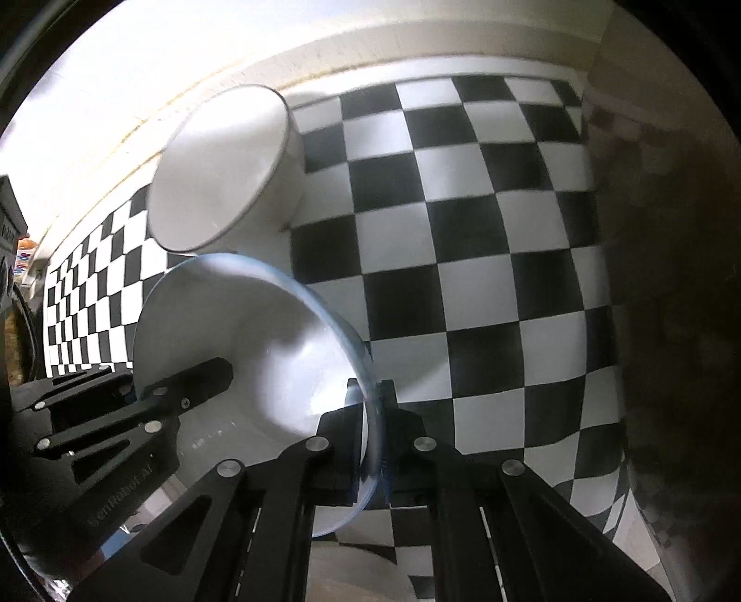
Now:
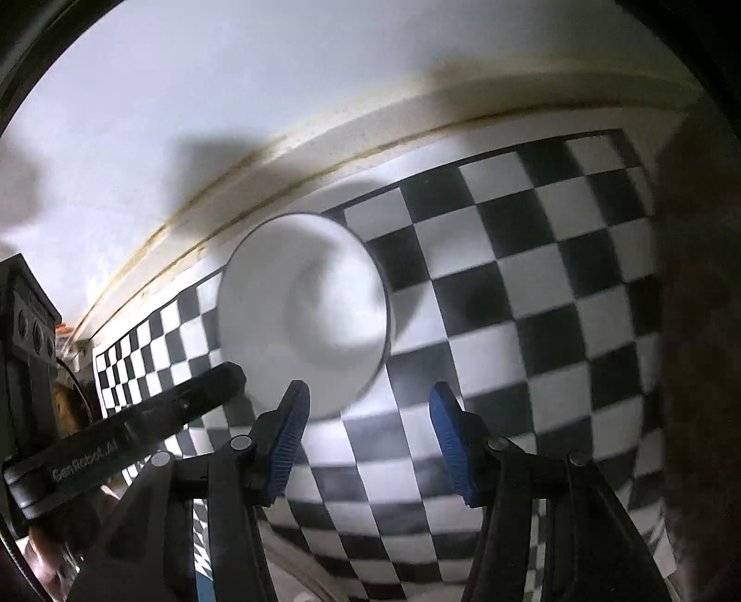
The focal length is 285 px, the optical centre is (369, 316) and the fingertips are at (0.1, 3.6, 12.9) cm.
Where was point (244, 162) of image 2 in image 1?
[217, 72]
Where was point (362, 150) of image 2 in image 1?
[317, 71]
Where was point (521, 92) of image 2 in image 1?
[470, 38]
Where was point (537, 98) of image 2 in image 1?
[485, 46]
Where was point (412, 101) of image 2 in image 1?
[365, 31]
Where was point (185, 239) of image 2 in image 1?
[153, 141]
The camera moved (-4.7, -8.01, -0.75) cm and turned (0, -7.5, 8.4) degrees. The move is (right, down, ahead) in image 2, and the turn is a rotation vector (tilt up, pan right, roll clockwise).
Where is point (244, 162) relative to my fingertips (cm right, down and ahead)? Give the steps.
In image 1: (217, 72)
Lens distortion: too large to triangulate
Estimated depth ~ 17.6 cm
Right of the camera ~ -9.4 cm
Down from the camera ~ -11.5 cm
From the fingertips = (right, down, depth) - fingertips = (-9.4, -11.5, 17.6) - (0.1, 3.6, 12.9) = (-9.5, -15.1, 4.7) cm
Between the fingers? no
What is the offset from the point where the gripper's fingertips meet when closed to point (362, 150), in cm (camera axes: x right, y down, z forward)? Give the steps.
In image 1: (317, 71)
Lens distortion: too large to triangulate
Estimated depth ~ 19.3 cm
Right of the camera ~ -0.5 cm
Down from the camera ~ -12.7 cm
From the fingertips = (right, down, depth) - fingertips = (-0.5, -12.7, 19.3) - (0.1, 3.6, 12.9) = (-0.6, -16.3, 6.4) cm
Between the fingers? no
